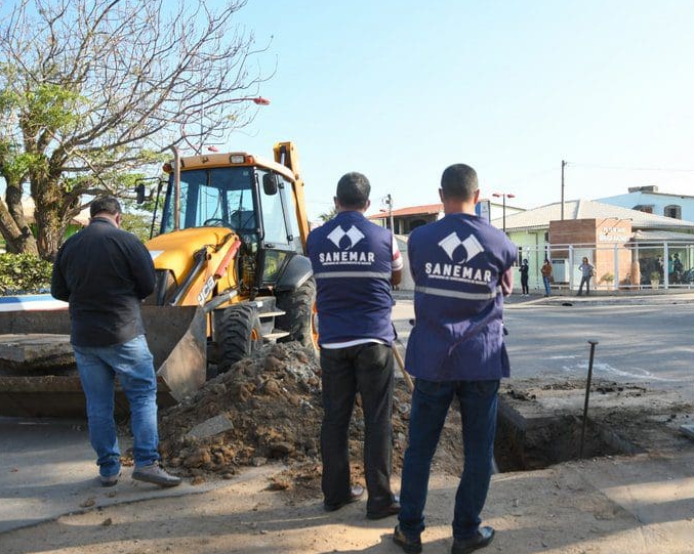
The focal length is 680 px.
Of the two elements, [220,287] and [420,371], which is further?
[220,287]

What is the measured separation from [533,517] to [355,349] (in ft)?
4.53

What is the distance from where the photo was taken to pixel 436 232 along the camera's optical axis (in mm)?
3444

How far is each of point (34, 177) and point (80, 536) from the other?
12.6 metres

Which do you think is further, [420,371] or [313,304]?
[313,304]

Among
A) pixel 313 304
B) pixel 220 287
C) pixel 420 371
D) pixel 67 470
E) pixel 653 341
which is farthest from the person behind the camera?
pixel 653 341

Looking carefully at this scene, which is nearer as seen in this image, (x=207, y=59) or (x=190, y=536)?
(x=190, y=536)

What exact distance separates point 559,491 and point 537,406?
2.33 metres

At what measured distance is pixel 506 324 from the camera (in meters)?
16.7

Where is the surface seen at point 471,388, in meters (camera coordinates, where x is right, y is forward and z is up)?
(0.61, 3.37, -0.55)

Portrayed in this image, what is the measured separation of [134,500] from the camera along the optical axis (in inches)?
172

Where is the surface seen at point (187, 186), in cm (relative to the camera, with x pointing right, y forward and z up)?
(-202, 864, 114)

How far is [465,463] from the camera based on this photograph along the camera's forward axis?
3452mm

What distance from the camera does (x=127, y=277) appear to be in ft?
15.1

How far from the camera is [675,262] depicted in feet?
99.3

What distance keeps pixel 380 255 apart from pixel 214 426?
7.36 ft

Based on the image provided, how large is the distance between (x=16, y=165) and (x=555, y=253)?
24.6m

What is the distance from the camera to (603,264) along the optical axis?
99.3 ft

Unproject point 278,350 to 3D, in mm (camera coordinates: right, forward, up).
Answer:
(-637, 6336, -685)

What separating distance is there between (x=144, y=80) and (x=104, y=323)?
11517mm

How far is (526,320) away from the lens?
58.8ft

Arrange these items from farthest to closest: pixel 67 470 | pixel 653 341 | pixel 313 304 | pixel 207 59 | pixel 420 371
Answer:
pixel 207 59
pixel 653 341
pixel 313 304
pixel 67 470
pixel 420 371

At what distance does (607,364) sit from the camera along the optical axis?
32.5 feet
